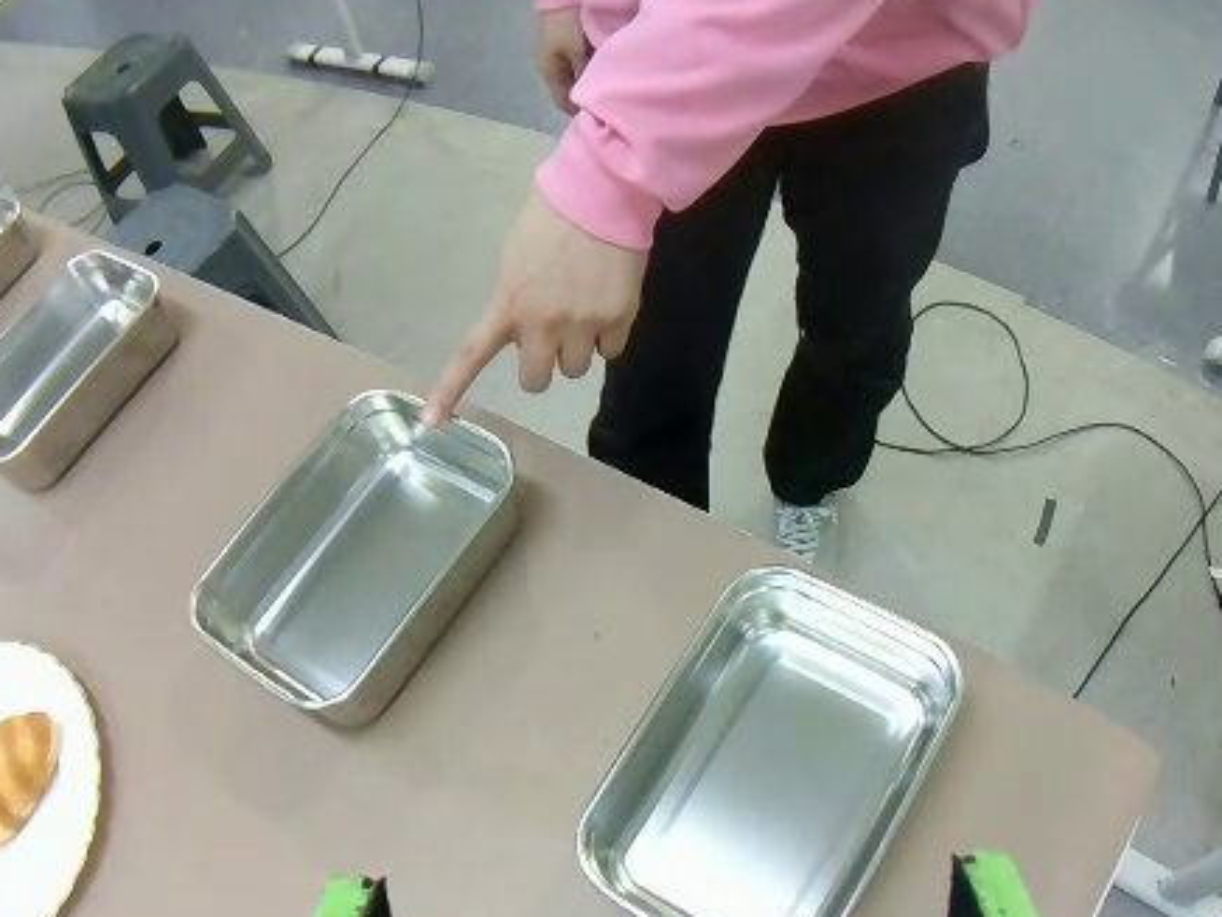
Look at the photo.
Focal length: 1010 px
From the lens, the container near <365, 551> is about 59.9 centimeters away.
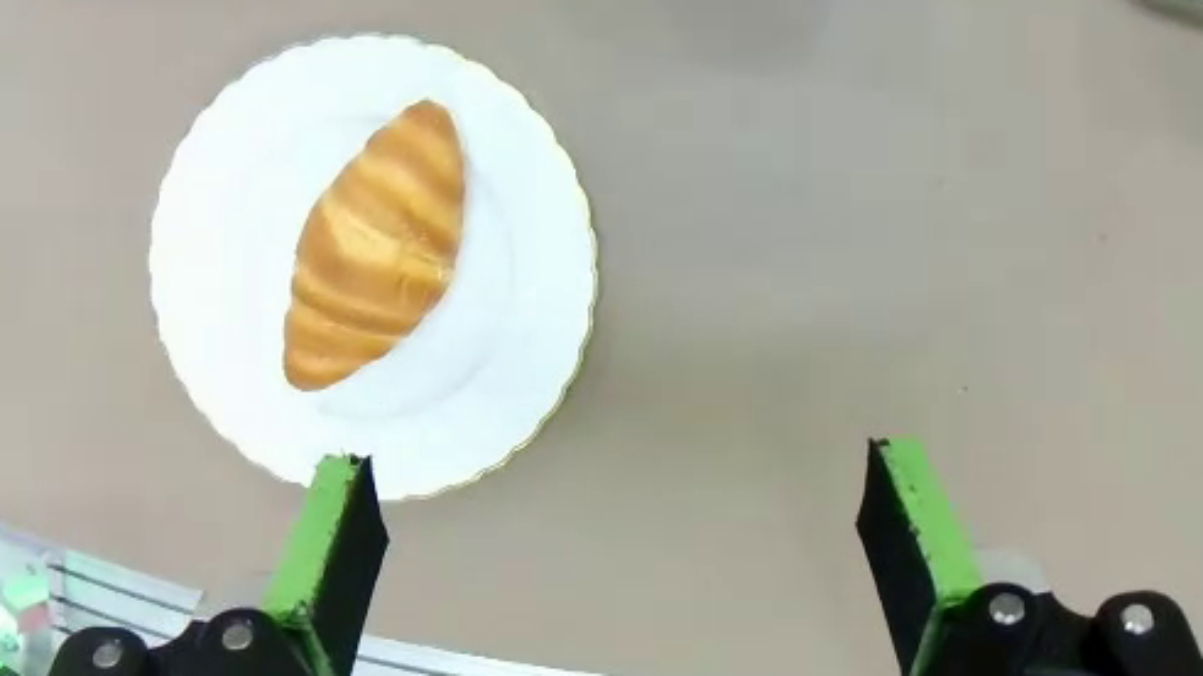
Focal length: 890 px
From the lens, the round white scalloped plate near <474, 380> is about 40.7 centimeters away.
